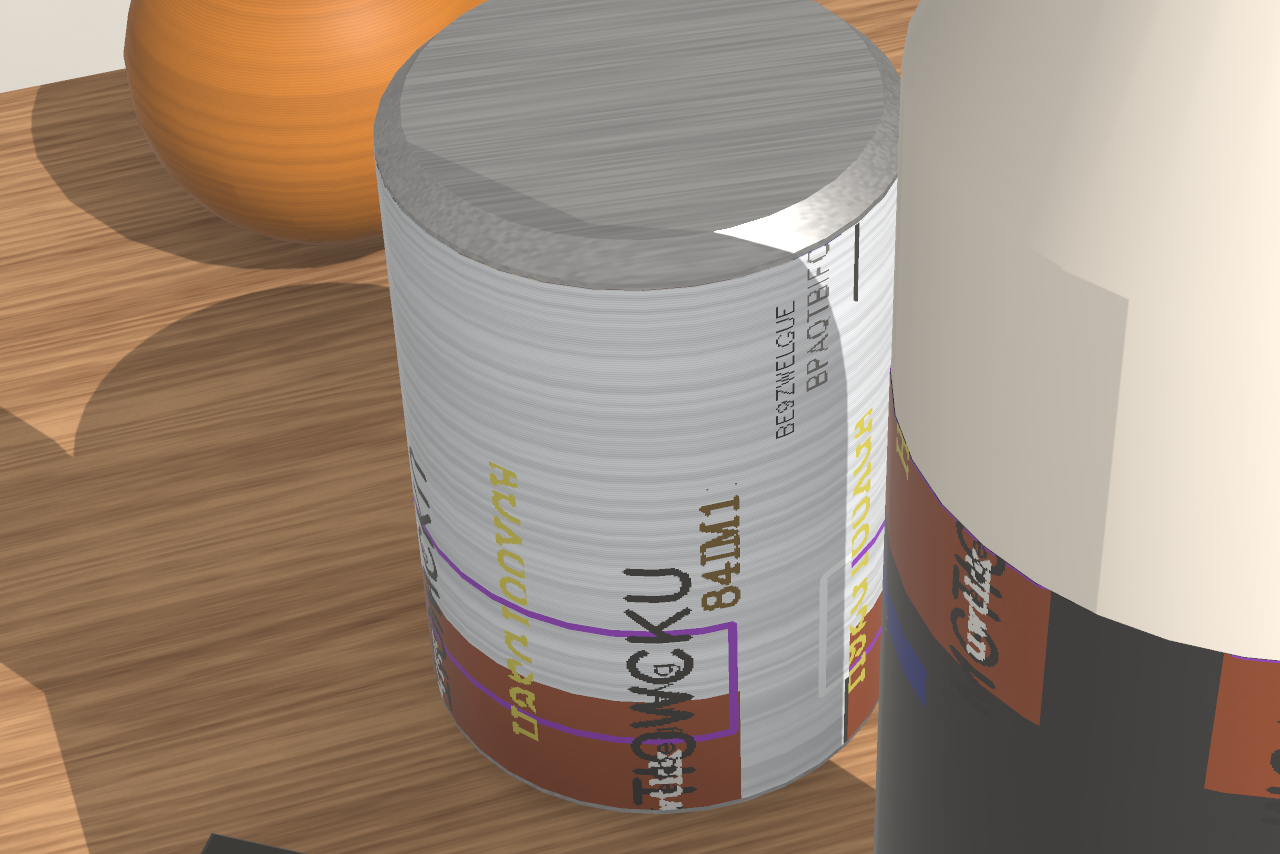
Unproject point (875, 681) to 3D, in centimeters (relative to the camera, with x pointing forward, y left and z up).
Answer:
(43.7, -3.7, -3.9)

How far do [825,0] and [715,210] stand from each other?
24.8 centimetres

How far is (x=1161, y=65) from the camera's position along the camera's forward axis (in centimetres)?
22.1

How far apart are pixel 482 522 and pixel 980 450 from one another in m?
0.157

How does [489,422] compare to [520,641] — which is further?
[520,641]

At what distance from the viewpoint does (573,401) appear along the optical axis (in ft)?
1.226

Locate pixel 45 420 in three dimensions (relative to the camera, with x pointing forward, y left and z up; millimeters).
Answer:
(506, 107, 1)

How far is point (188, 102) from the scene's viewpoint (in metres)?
0.504

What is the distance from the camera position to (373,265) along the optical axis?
53.7 cm

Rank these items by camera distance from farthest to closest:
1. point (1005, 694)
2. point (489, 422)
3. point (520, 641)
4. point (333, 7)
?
point (333, 7)
point (520, 641)
point (489, 422)
point (1005, 694)

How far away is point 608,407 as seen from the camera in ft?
1.224

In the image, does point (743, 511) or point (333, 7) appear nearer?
point (743, 511)

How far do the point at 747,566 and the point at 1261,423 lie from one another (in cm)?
17.1

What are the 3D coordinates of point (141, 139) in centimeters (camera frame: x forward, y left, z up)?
(57.1, 10.1, 5.8)

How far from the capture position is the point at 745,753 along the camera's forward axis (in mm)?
420

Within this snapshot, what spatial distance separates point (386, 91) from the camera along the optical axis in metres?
0.393

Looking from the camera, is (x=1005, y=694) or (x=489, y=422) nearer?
(x=1005, y=694)

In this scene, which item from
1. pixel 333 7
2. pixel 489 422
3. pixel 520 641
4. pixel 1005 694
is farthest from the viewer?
pixel 333 7

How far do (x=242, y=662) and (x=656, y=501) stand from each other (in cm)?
10.4

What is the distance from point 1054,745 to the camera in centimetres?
26.4

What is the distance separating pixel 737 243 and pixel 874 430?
0.163 ft

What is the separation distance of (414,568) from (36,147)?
0.496 feet

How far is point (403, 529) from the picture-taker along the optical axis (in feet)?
1.580
